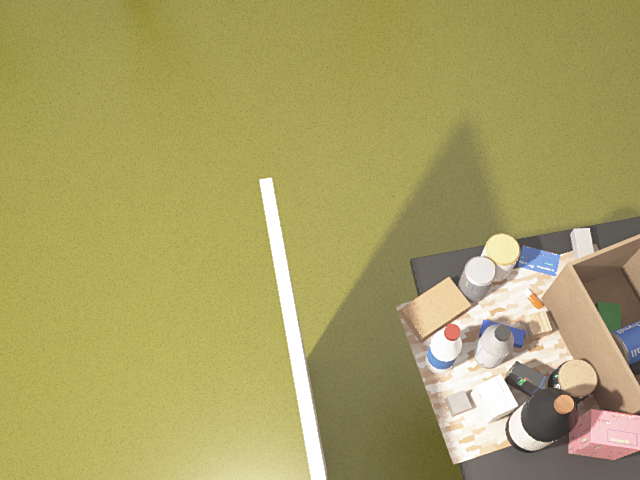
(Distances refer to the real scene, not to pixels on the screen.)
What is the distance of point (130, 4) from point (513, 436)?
7.796 ft

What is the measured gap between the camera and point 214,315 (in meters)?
2.66

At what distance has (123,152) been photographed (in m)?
2.91

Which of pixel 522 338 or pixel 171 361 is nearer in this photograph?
pixel 522 338

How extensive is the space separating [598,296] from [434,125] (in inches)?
51.69

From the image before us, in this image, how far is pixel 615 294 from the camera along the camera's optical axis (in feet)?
5.70

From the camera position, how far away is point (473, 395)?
1.64m

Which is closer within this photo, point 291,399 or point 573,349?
point 573,349

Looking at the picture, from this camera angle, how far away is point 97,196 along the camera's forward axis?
2.85m

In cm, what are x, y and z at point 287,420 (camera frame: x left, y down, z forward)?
(10.4, 57.8, 252.3)

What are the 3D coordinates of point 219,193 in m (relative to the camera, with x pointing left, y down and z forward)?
(0.362, -0.167, 2.836)

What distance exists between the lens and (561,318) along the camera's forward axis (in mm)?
1670

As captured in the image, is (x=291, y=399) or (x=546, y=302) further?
(x=291, y=399)

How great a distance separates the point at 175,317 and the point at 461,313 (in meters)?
1.25

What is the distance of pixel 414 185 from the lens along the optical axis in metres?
2.82

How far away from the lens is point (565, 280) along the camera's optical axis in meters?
1.58

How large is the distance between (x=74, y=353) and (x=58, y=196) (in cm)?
59.5
